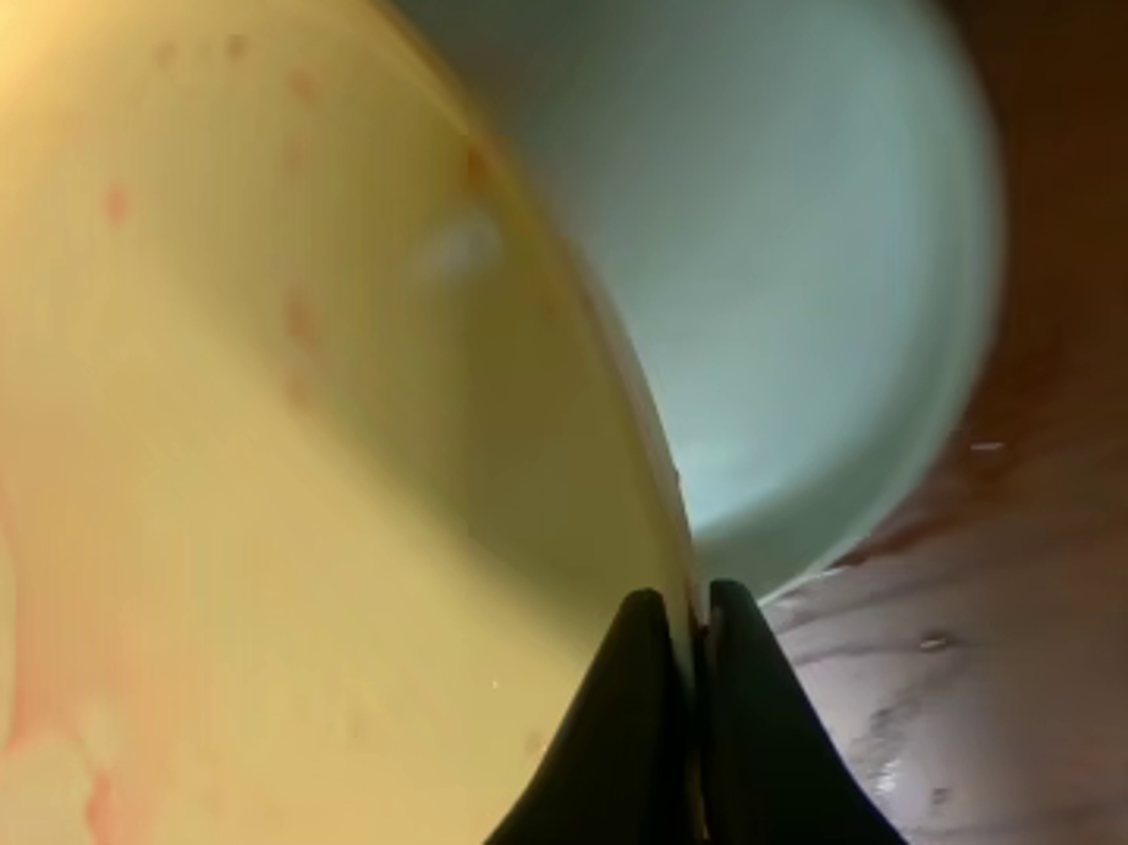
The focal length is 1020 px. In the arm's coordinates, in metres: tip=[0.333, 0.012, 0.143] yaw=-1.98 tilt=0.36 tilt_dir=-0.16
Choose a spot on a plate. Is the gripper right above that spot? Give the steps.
Plate: at (692, 36)
Going straight down, the gripper lands at: (719, 389)
Error right in the image ≈ -0.008 m
Error up in the image ≈ 0.081 m
Image right, in the arm's axes = (cos(yaw), sin(yaw)) = (cos(-1.98), sin(-1.98)) = (-0.398, -0.917)
Image up, in the arm's axes = (-sin(yaw), cos(yaw)) = (0.917, -0.398)
Move = error right × image right + error up × image up = -0.008 × (-0.398, -0.917) + 0.081 × (0.917, -0.398) = (0.077, -0.025) m
New position = tip + move = (0.333, 0.012) + (0.077, -0.025) = (0.410, -0.013) m
Distance to move = √(0.077² + (-0.025)²) = 0.081 m
Lined up (within 0.02 m)? 0.081 ≥ 0.02, so no
